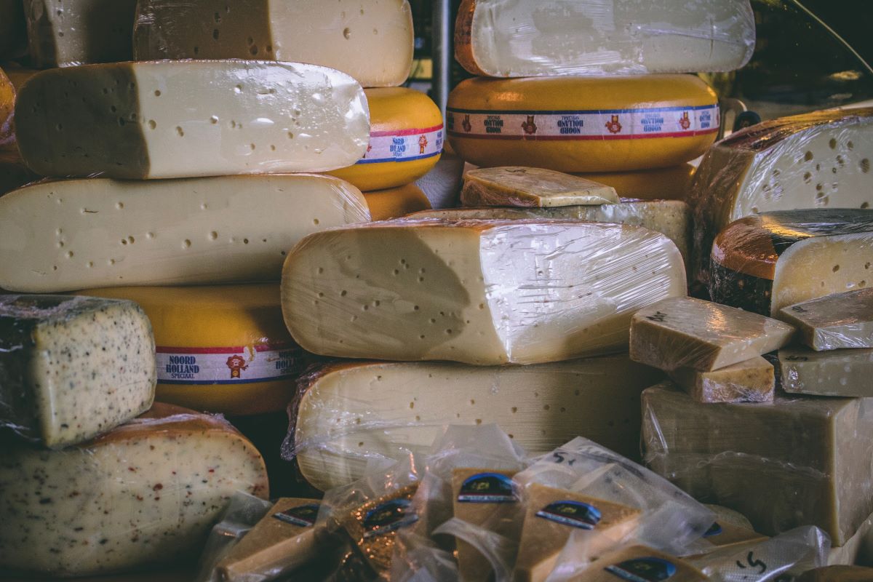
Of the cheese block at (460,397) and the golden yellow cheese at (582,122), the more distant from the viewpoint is the golden yellow cheese.
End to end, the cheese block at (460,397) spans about 34.9 centimeters.
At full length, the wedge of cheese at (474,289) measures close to 36.8 centimeters.
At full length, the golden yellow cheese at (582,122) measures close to 31.4 centimeters.
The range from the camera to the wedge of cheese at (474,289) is 108.3 centimeters.
